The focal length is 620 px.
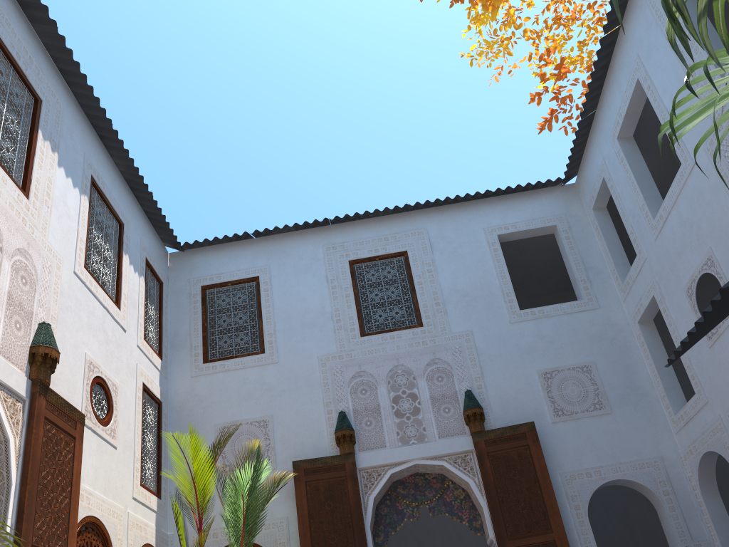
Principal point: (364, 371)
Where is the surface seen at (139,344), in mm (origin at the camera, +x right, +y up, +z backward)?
(-2049, 252, -5671)

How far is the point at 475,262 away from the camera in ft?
21.7

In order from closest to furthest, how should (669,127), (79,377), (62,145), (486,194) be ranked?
(669,127) → (79,377) → (62,145) → (486,194)

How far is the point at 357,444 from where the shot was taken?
5823 mm

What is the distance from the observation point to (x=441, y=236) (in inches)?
268

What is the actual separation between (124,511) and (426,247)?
13.1 feet

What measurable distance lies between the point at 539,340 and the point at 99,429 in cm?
406

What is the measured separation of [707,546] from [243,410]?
4.27m

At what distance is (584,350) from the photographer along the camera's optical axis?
6.05m

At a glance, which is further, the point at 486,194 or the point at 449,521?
the point at 449,521

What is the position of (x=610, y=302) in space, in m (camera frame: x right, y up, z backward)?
(2.47, 0.70, -6.26)

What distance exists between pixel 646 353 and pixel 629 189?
4.97 feet

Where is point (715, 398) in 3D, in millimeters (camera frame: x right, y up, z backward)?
(2703, -204, -4808)

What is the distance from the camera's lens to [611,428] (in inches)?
224

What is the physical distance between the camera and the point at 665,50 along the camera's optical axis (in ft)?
15.4

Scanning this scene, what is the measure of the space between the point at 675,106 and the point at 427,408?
12.9 ft

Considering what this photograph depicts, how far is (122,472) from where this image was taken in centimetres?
489

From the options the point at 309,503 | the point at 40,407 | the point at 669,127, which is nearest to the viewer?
the point at 669,127

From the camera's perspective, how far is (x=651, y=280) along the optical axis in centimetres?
551

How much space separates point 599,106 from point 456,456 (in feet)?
11.9

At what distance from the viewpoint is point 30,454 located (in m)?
3.56

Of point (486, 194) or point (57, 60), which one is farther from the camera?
point (486, 194)
